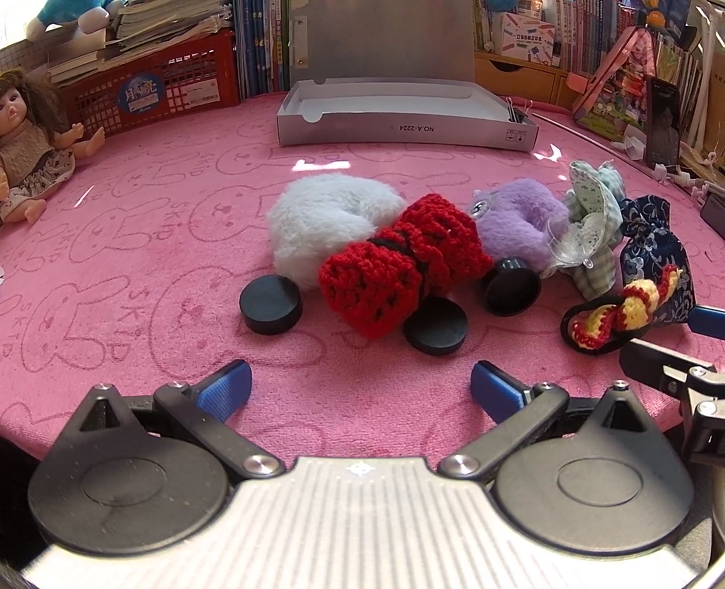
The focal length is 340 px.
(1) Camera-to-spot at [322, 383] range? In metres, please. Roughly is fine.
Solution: 0.15 m
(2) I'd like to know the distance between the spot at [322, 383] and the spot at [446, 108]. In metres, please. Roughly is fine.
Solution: 0.45 m
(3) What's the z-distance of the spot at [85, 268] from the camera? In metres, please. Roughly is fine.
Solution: 0.20 m
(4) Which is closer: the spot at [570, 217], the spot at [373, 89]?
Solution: the spot at [570, 217]
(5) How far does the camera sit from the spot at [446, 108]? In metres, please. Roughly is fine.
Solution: 0.44 m
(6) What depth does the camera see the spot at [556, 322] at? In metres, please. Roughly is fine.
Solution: 0.18 m
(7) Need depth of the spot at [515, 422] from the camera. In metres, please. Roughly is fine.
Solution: 0.07 m
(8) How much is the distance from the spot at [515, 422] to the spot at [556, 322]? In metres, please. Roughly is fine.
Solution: 0.13 m
